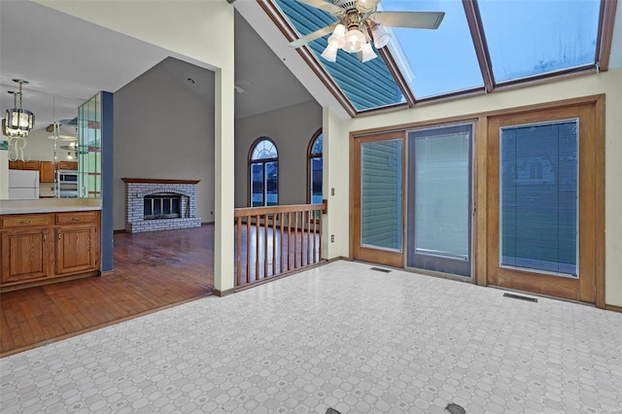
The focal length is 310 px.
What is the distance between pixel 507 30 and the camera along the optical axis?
9.76ft

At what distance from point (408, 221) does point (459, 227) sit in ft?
2.14

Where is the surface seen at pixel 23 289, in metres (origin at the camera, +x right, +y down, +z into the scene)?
(-3.20, 0.91, 3.46)

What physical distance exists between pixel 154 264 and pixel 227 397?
350 centimetres

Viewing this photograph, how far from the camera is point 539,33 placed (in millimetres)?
2918

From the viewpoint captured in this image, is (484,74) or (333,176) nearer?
(484,74)

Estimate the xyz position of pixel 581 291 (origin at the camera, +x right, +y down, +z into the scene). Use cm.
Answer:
(272, 85, 312)

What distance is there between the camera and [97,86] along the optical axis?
3.87m

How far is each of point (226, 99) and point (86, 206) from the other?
2477 mm

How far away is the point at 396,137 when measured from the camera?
14.5 ft

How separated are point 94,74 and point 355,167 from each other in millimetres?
3500

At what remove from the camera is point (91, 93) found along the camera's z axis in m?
4.08

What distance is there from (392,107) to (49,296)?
465 centimetres

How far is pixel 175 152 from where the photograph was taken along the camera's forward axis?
924cm

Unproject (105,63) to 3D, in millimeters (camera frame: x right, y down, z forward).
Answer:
(-2099, -1464, 3172)

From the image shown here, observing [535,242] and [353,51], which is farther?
[535,242]

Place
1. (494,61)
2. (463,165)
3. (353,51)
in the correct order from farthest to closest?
(463,165)
(494,61)
(353,51)

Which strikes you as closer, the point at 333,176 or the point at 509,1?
the point at 509,1

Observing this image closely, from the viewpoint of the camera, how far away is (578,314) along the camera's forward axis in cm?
286

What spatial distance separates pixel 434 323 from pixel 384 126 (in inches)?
111

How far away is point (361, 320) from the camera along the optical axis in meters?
2.69

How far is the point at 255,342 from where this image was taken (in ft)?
7.54

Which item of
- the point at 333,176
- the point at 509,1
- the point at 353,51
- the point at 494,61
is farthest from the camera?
the point at 333,176
